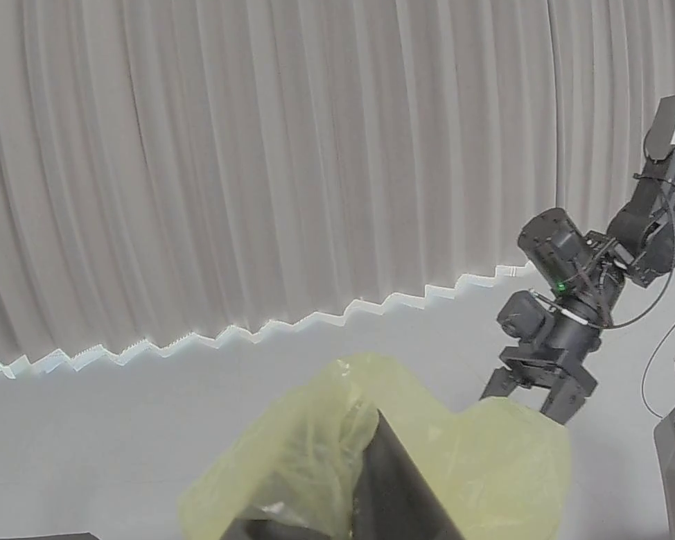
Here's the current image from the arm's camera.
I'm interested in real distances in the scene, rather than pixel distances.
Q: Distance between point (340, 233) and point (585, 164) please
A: roughly 4.6 feet
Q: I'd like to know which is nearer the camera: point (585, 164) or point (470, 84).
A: point (470, 84)
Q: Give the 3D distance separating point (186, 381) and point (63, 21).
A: roughly 4.8 feet
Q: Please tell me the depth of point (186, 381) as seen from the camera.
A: roughly 4.3 feet
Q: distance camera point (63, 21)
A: roughly 3.1 feet
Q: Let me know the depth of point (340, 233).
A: roughly 4.9 feet
